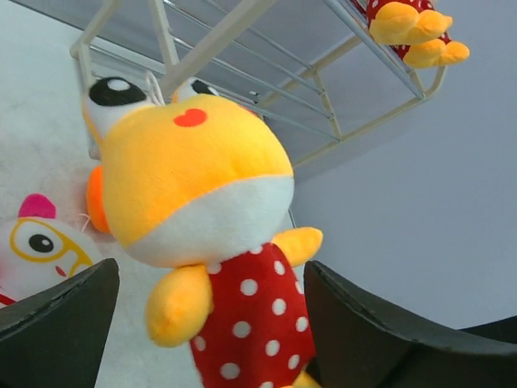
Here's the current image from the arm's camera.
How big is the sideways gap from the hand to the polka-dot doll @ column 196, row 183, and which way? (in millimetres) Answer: Left 7 mm
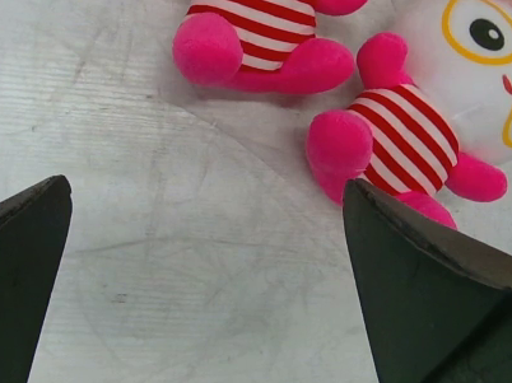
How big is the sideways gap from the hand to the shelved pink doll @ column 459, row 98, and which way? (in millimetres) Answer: Right 143 mm
